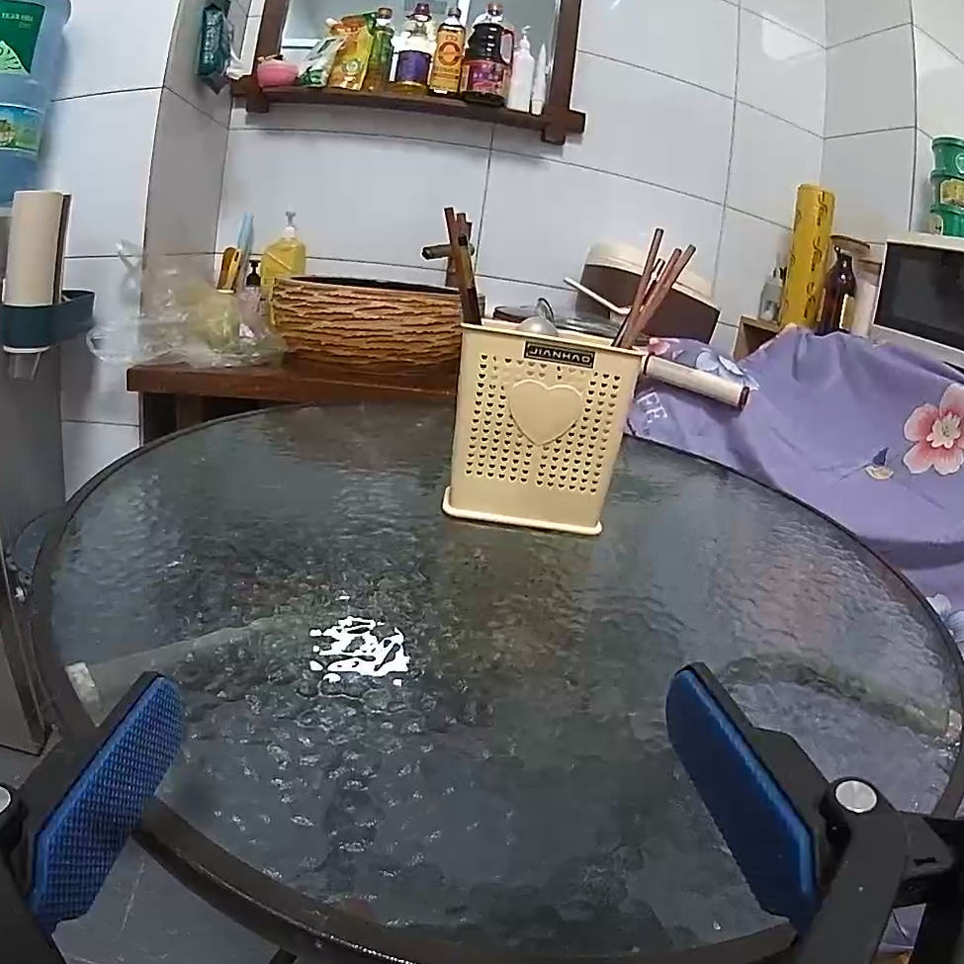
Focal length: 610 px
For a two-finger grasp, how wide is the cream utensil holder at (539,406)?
13.1cm
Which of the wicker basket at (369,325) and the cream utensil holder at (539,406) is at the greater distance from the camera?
the wicker basket
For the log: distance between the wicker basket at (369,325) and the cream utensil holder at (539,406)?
53.2cm
